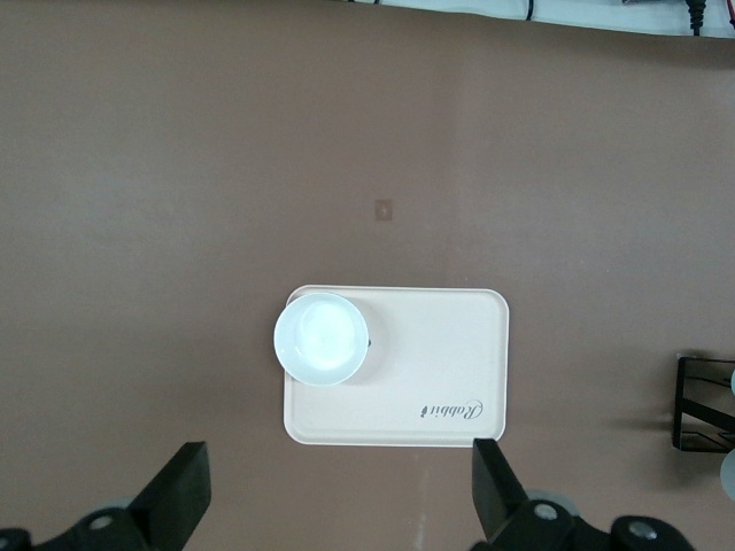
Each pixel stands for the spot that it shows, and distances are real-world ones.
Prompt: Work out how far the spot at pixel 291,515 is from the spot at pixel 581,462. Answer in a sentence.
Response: The spot at pixel 291,515 and the spot at pixel 581,462 are 41.6 cm apart.

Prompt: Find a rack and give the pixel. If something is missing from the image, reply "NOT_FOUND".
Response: 698,403

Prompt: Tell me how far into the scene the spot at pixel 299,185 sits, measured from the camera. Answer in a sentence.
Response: The z-distance from the camera to the spot at pixel 299,185 is 61.2 cm.

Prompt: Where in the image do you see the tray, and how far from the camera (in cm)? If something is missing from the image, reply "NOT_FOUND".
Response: 442,379, 61.8 cm

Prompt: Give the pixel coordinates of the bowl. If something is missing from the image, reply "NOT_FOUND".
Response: 322,338

